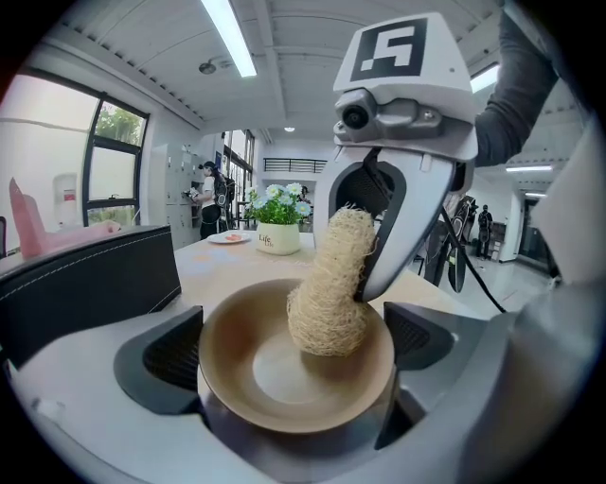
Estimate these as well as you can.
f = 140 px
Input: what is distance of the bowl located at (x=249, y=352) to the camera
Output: 95 millimetres
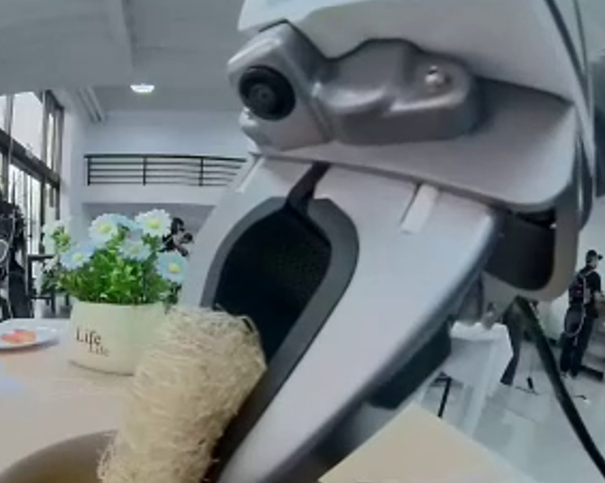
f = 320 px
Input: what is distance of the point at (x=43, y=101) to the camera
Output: 3749 millimetres
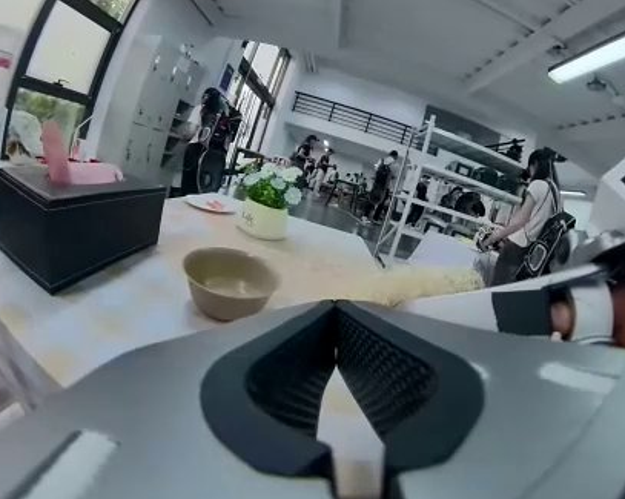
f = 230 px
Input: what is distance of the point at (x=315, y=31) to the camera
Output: 2188 millimetres
